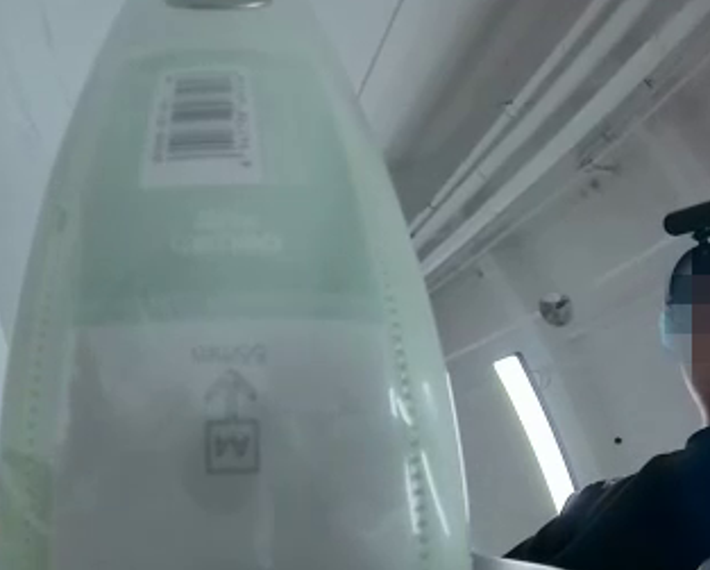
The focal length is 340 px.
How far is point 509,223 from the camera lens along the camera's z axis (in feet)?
6.803

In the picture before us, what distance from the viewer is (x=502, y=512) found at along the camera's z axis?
214.8 cm

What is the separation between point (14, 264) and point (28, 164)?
17.68 inches

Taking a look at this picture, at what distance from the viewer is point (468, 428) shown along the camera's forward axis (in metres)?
2.418

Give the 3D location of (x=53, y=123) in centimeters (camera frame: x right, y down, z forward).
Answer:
(-71.9, -47.4, 65.0)

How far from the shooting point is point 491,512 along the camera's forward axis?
2198 mm

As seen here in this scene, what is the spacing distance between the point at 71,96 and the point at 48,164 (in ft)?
0.725

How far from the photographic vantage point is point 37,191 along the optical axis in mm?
745

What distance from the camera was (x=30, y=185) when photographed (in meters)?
0.711

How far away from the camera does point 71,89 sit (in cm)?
62.9

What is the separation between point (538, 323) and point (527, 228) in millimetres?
584

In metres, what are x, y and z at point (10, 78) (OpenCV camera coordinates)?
(-0.694, -0.531, 0.486)

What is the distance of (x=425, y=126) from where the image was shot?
191.2 centimetres

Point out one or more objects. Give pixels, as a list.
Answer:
- pack (227,355)
